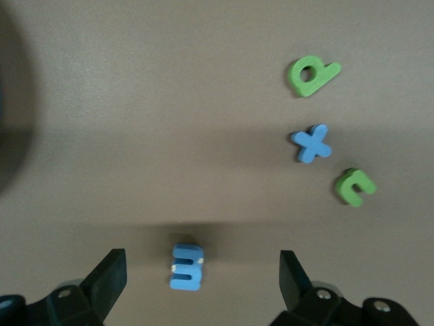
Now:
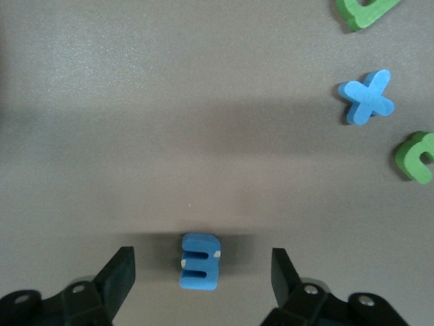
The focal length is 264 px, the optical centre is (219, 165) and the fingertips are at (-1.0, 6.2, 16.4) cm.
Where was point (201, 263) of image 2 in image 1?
[188, 268]
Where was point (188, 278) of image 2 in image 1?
[177, 280]
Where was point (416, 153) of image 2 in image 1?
[348, 184]
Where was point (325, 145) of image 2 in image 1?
[283, 176]
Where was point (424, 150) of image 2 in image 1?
[354, 182]
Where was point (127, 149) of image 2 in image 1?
[131, 162]
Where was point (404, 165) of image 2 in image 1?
[341, 193]
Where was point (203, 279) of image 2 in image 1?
[189, 281]
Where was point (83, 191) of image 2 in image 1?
[93, 197]
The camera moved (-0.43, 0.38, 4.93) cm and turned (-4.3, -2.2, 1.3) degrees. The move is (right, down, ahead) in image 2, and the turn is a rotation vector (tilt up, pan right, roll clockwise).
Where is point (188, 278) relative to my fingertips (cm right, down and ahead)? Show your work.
Match in image 1: (177, 280)
Lens distortion: small
With the camera's turn undone = (177, 280) rotated by (4.3, 2.2, -1.3) degrees = (191, 257)
Parallax in y = 257 - 278 = -21 px
Pixels from centre = 257 - 165 = 92 px
Depth = (focal length × move down - pixels from centre × move ahead) / parallax = (264 × 0.38 - 92 × 4.93) / (-21) = (100.32 - 453.56) / (-21) = -353.24 / (-21) = 16.8 cm
Right of the camera = (x - centre x) × depth / focal length = (188 - 219) × 16.8 / 264 = -2.0 cm
Down from the camera = (y - centre y) × depth / focal length = (278 - 165) × 16.8 / 264 = 7.2 cm
From the fingertips = (right, down, depth) - fingertips = (-2.0, 7.2, 16.8) - (-1.0, 6.2, 16.4) = (-1.0, 1.0, 0.4) cm
Between the fingers? maybe
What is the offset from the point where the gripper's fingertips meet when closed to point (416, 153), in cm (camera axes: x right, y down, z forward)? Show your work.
Match in image 1: (348, 184)
Lens distortion: small
With the camera's turn undone = (348, 184) rotated by (4.3, 2.2, -1.3) degrees = (361, 161)
Parallax in x = 361 - 416 = -55 px
Pixels from centre = 361 - 219 = 142 px
Depth = (focal length × move right - pixels from centre × move ahead) / parallax = (264 × (-0.43) - 142 × 4.93) / (-55) = (-113.52 - 700.06) / (-55) = -813.58 / (-55) = 14.8 cm
Right of the camera ≈ 11.2 cm
Down from the camera ≈ -0.7 cm
From the fingertips = (right, down, depth) - fingertips = (11.2, -0.7, 14.8) - (-1.0, 6.2, 16.4) = (12.2, -6.9, -1.6) cm
Between the fingers? no
